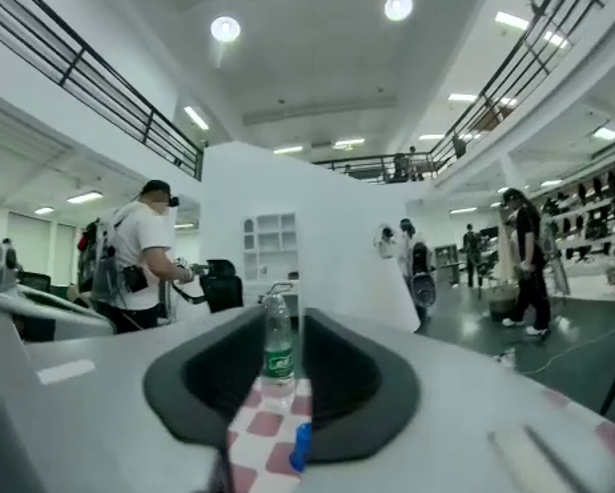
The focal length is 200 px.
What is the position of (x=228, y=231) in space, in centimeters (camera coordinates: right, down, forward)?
(-132.3, -23.4, 319.7)

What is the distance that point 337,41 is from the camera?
289.9 cm

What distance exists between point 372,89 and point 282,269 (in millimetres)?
5224

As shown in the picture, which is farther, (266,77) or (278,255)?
(266,77)

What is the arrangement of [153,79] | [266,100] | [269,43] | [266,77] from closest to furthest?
[153,79] → [269,43] → [266,77] → [266,100]

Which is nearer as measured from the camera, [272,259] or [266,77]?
[272,259]

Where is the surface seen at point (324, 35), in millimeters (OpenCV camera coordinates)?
(459, -4184, 2722)

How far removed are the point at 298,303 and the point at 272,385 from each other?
2.457 metres

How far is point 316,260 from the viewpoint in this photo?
310.5 cm

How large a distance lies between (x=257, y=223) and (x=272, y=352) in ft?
9.250

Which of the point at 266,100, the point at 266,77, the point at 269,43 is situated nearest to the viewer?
the point at 269,43

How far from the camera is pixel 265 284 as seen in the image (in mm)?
2795

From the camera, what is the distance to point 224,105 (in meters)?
3.941

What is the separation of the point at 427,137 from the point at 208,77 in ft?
23.197

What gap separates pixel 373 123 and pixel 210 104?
4.996 meters

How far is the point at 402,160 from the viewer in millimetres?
4487

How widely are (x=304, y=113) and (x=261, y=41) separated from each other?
2466 millimetres

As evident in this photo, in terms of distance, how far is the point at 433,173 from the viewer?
14.727ft

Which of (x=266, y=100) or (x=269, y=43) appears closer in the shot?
(x=269, y=43)

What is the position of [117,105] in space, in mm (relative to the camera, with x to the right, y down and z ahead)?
(-2437, -1713, 1511)

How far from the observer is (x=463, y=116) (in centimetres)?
282.6

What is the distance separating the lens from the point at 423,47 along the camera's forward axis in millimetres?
2638

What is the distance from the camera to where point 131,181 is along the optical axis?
249.9 cm
